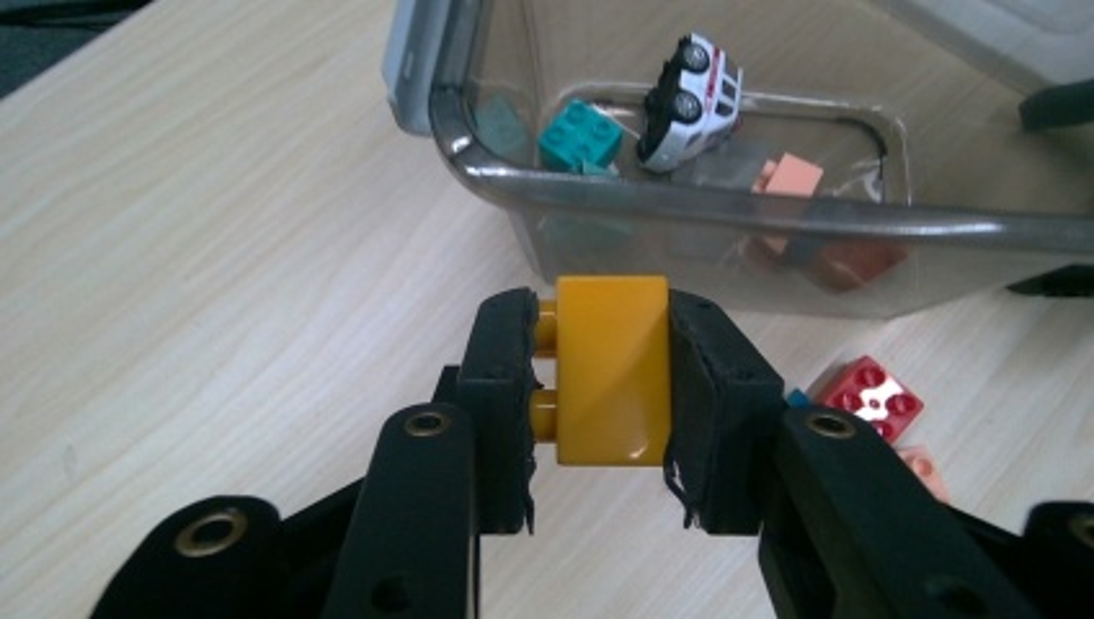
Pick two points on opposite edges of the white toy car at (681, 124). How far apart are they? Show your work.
Physical span: about 6.5 cm
Endpoints: (655, 171), (724, 52)
Span in the image = sqrt((724 - 655)^2 + (171 - 52)^2) = 138 px
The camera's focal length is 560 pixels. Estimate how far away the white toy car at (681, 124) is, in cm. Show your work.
Depth = focal length * physical span / span in the image = 560 * 6.5 / 138 = 26.4 cm
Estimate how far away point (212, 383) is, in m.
0.274
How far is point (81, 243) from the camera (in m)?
0.300
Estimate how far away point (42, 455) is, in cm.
26.6
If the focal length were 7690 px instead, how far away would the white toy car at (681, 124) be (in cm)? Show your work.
Depth = focal length * physical span / span in the image = 7690 * 6.5 / 138 = 362.2 cm
